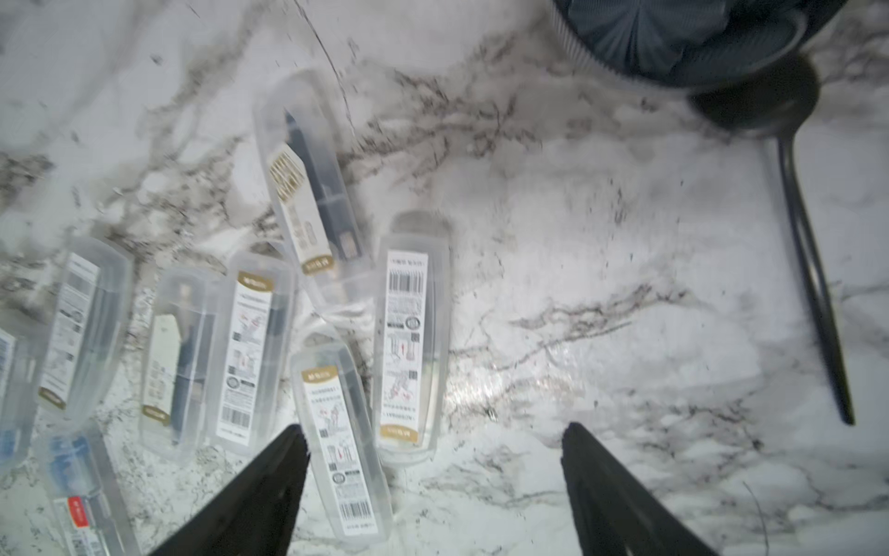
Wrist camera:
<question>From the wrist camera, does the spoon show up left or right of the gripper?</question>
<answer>Right</answer>
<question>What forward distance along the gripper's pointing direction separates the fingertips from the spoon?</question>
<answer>99 millimetres</answer>
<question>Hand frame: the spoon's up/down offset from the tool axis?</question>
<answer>87 millimetres up</answer>
